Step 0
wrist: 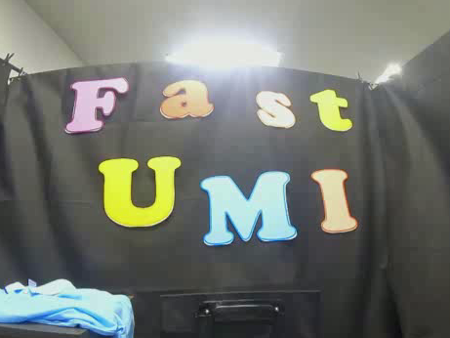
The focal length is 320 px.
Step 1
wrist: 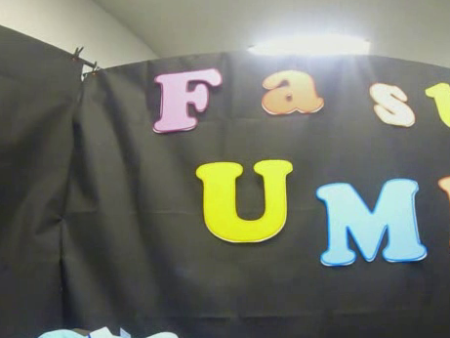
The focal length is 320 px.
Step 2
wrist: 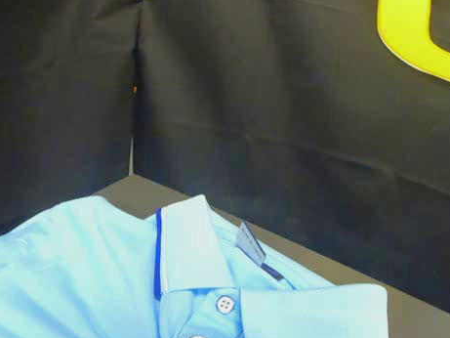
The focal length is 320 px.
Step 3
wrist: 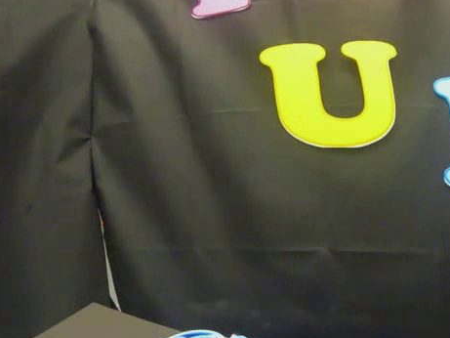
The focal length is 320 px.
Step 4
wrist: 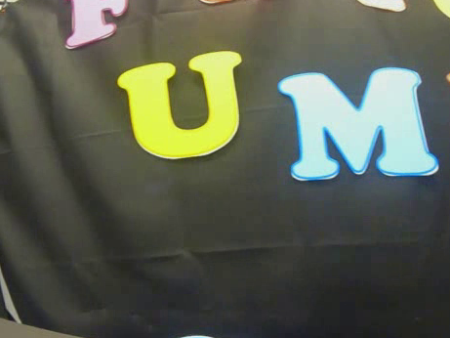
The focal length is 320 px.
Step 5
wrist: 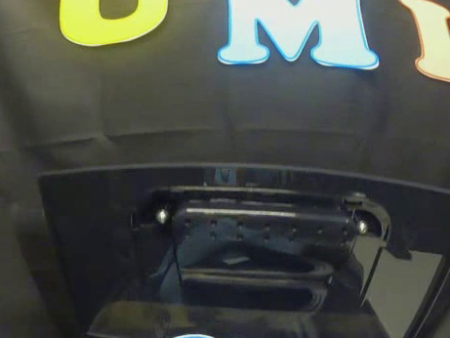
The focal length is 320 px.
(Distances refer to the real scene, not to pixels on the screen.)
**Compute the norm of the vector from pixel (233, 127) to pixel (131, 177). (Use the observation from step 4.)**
Somewhere around 0.3 metres.

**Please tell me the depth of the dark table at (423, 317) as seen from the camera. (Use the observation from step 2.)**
The depth is 0.2 metres.

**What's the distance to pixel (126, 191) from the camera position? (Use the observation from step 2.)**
Its depth is about 0.3 metres.

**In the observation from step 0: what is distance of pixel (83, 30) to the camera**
Approximately 2.4 metres.

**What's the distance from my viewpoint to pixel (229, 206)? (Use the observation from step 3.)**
Close to 0.8 metres.

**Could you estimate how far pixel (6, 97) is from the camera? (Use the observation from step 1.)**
0.9 metres, roughly.

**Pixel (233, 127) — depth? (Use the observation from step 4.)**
Close to 0.8 metres.

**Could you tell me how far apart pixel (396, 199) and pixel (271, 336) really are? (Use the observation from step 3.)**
The distance is about 0.6 metres.

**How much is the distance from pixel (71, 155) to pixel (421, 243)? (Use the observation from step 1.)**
1.3 metres

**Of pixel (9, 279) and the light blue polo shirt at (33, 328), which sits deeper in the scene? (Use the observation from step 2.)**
That would be pixel (9, 279).

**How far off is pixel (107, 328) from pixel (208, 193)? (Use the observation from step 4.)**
0.6 metres or so.

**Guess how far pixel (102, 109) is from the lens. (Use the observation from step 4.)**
Pixel (102, 109) sits about 0.8 metres away.

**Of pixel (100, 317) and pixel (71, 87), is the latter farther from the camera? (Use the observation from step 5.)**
yes

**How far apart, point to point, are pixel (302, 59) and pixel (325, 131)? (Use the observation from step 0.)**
I'd say 1.9 metres.

